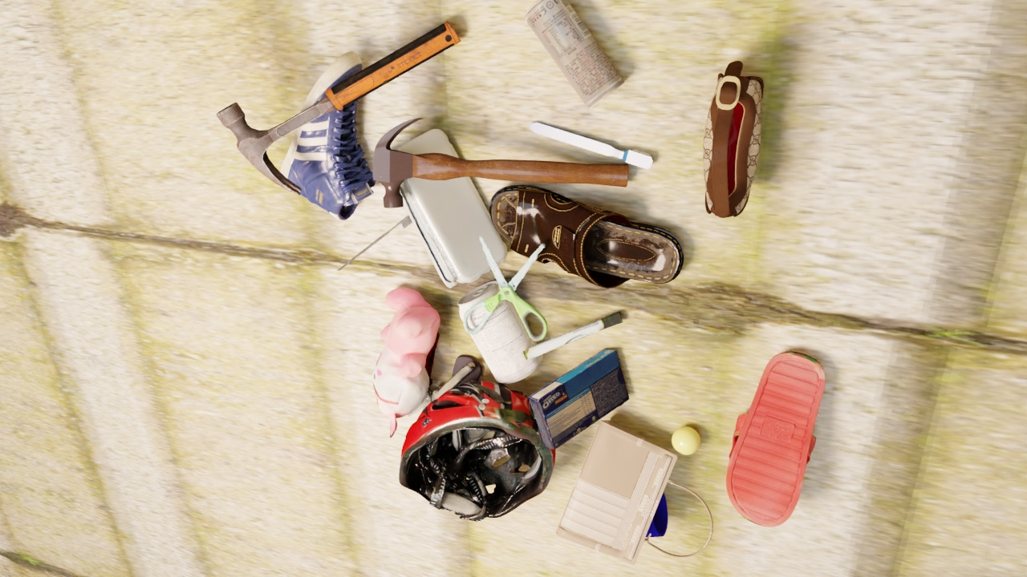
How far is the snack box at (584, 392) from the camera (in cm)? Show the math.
Edges: (537, 425), (622, 371)
Actual span across the line of sight ≈ 14.0 cm
Apparent span = √((622 - 537)² + (425 - 371)²) = 101 px
Focal length ≈ 740 px
Depth = focal length · actual span / apparent span = 740 · 14.0 / 101 = 102.6 cm
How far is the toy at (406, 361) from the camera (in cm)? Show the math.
Edges: (415, 290), (391, 436)
Actual span across the line of sight ≈ 22.8 cm
Apparent span = √((415 - 391)² + (436 - 290)²) = 148 px
Depth = focal length · actual span / apparent span = 740 · 22.8 / 148 = 114.0 cm
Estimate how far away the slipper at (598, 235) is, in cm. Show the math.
Edges: (489, 208), (679, 272)
Actual span across the line of sight ≈ 26.2 cm
Apparent span = √((679 - 489)² + (272 - 208)²) = 200 px
Depth = focal length · actual span / apparent span = 740 · 26.2 / 200 = 96.9 cm
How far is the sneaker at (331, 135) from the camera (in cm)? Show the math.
Edges: (328, 67), (344, 220)
Actual span across the line of sight ≈ 21.3 cm
Apparent span = √((344 - 328)² + (220 - 67)²) = 154 px
Depth = focal length · actual span / apparent span = 740 · 21.3 / 154 = 102.4 cm
